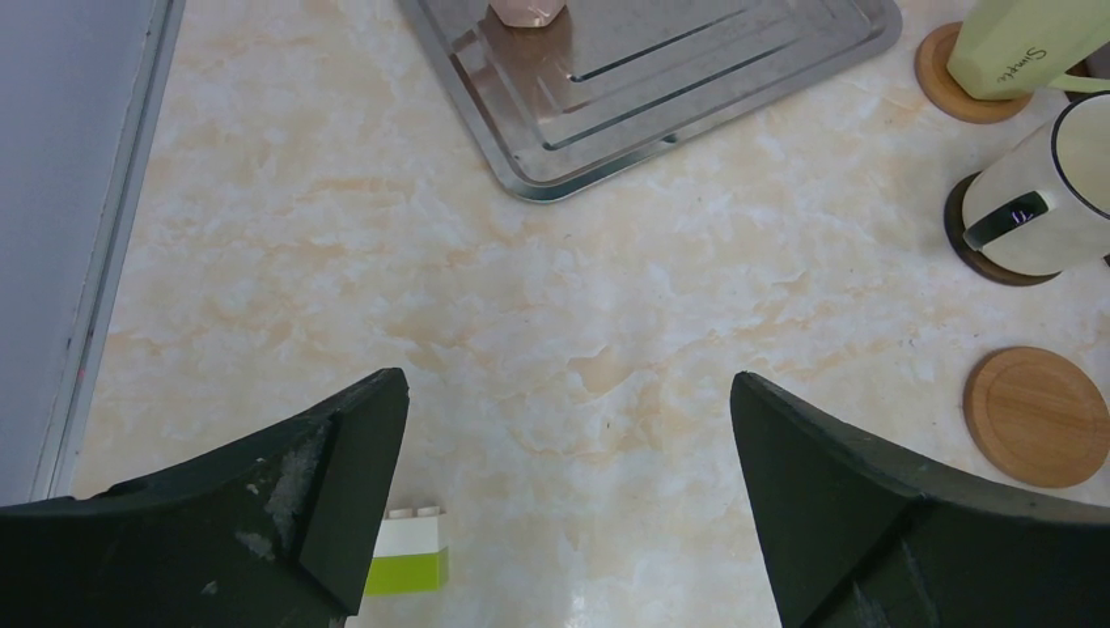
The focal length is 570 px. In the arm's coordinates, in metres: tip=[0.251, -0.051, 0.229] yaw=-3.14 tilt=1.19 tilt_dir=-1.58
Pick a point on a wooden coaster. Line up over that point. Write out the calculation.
Wooden coaster: pixel (1034, 406)
Spot straight below the gripper: (555, 454)
Error right in the picture ≈ 0.310 m
Error up in the picture ≈ 0.031 m
Picture right, in the arm's axes = (cos(yaw), sin(yaw)) = (cos(-3.14), sin(-3.14)) = (-1.000, -0.002)
Picture up, in the arm's axes = (-sin(yaw), cos(yaw)) = (0.002, -1.000)
Move = error right · picture right + error up · picture up = 0.310 · (-1.000, -0.002) + 0.031 · (0.002, -1.000) = (-0.310, -0.032) m
New position = tip + move = (0.251, -0.051) + (-0.310, -0.032) = (-0.059, -0.083) m
Length of the move = √((-0.310)² + (-0.032)²) = 0.312 m
Lined up before the move (within 0.02 m)? 0.312 ≥ 0.02, so no
